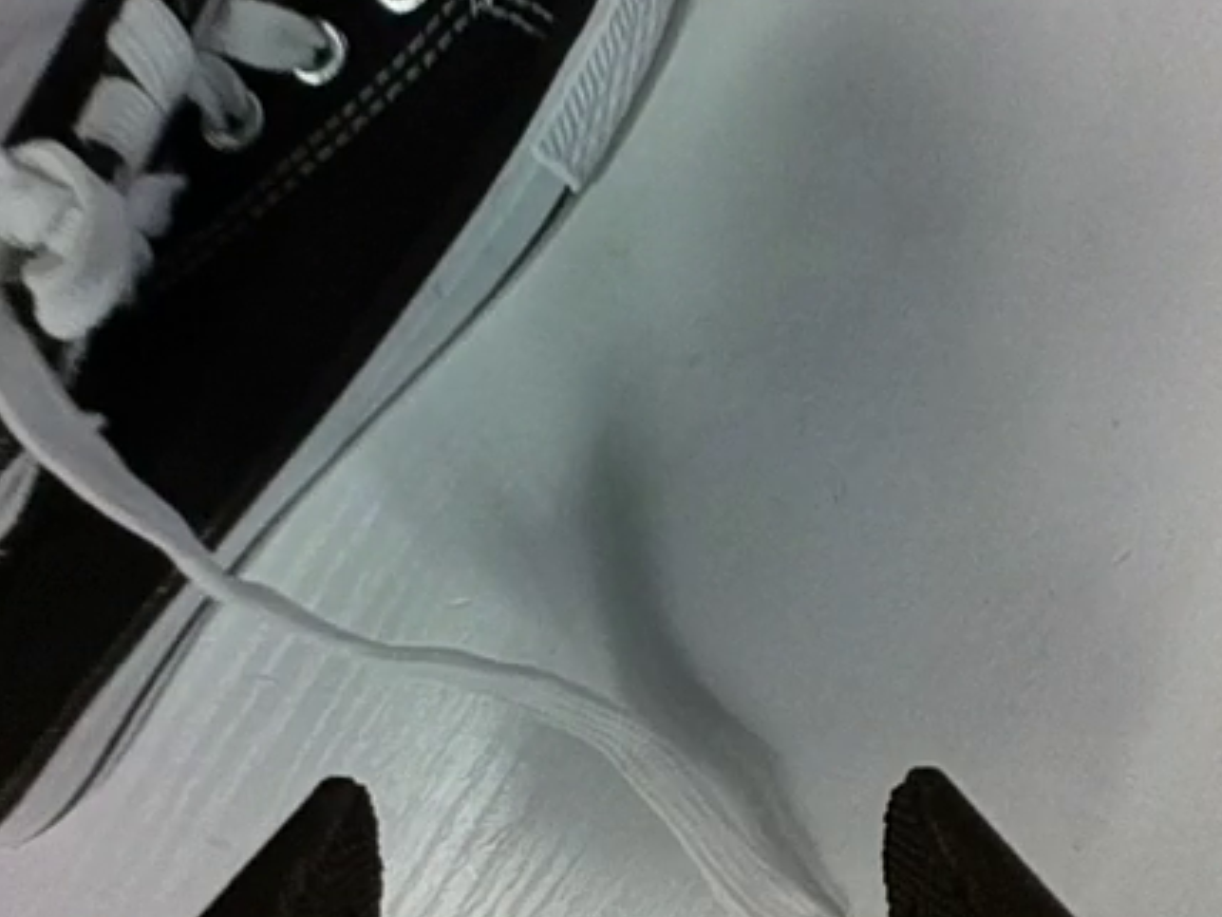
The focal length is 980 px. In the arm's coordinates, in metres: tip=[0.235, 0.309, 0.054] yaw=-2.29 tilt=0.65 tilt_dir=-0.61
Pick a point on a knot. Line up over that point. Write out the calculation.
Knot: at (24, 209)
Where the gripper would land: (678, 711)
Error right in the picture ≈ -0.075 m
Error up in the picture ≈ 0.066 m
Picture right, in the arm's axes = (cos(yaw), sin(yaw)) = (cos(-2.29), sin(-2.29)) = (-0.659, -0.752)
Picture up, in the arm's axes = (-sin(yaw), cos(yaw)) = (0.752, -0.659)
Move = error right × picture right + error up × picture up = -0.075 × (-0.659, -0.752) + 0.066 × (0.752, -0.659) = (0.099, 0.013) m
Target = tip + move = (0.235, 0.309) + (0.099, 0.013) = (0.334, 0.322) m
Distance to move = √(0.099² + 0.013²) = 0.100 m
Lined up before the move (within 0.02 m)? 0.100 ≥ 0.02, so no
